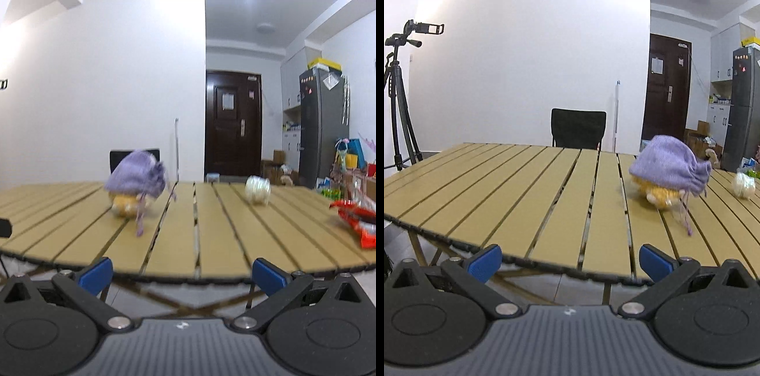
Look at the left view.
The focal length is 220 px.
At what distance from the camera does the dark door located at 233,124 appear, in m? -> 4.02 m
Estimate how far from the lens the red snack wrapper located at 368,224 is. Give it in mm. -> 257 mm
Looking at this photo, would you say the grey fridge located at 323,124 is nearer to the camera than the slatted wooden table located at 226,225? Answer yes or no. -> No
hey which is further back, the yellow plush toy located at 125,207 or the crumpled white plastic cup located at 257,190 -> The crumpled white plastic cup
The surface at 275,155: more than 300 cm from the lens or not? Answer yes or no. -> Yes
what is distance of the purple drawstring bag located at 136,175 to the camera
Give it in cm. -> 35 cm
